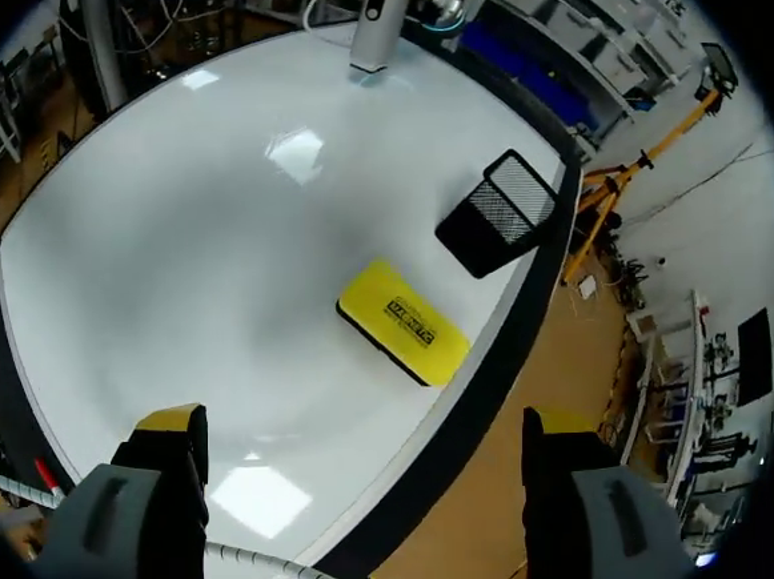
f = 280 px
Input: Tell me the actual length of the yellow eraser at (389,313). Report lengths in inches. Format: JSON
Output: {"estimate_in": 4.2}
Input: gripper aperture needed for the yellow eraser at (389,313)? Report lengths in inches. Format: JSON
Output: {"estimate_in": 2.0}
Input: Report the depth value at the yellow eraser at (389,313). Report lengths in inches. Format: JSON
Output: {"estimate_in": 8.3}
